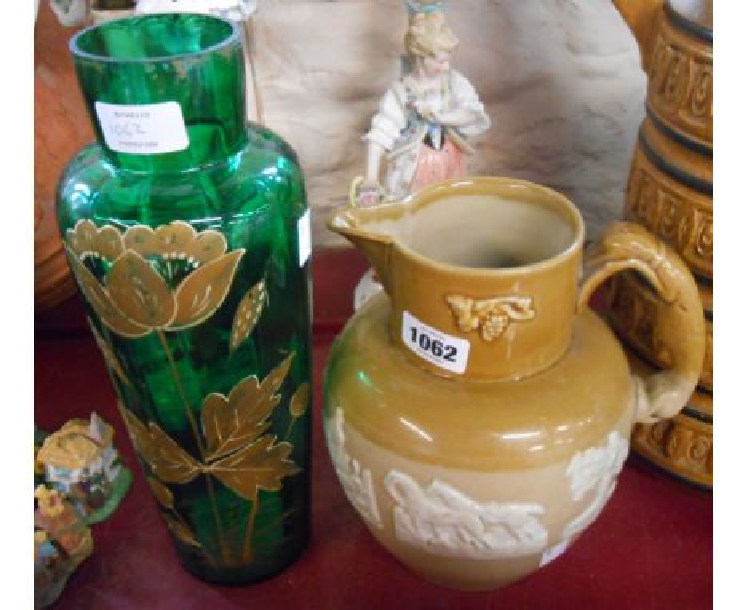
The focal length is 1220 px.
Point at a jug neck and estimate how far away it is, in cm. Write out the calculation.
Location: (477, 275)
Opposite edges: (333, 217), (572, 313)
Size in the image = √((572 - 333)² + (313 - 217)²) = 258 px
True size ≈ 11.3 cm
Distance = focal length × true size / size in the image = 1220 × 11.3 / 258 = 53.4 cm
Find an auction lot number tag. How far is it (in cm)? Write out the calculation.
Location: (143, 128)
Opposite edges: (99, 123), (186, 133)
Size in the image = √((186 - 99)² + (133 - 123)²) = 88 px
True size ≈ 3.6 cm
Distance = focal length × true size / size in the image = 1220 × 3.6 / 88 = 49.9 cm
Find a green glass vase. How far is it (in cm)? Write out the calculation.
Location: (197, 288)
Opposite edges: (149, 19), (250, 580)
Size in the image = √((250 - 149)² + (580 - 19)²) = 570 px
True size ≈ 24.9 cm
Distance = focal length × true size / size in the image = 1220 × 24.9 / 570 = 53.3 cm
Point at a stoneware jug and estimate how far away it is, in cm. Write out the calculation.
Location: (493, 376)
Opposite edges: (435, 580), (547, 190)
Size in the image = √((547 - 435)² + (580 - 190)²) = 406 px
True size ≈ 18.0 cm
Distance = focal length × true size / size in the image = 1220 × 18.0 / 406 = 54.1 cm
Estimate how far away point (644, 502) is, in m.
0.689
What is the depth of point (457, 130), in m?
0.741
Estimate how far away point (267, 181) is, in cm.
53.0
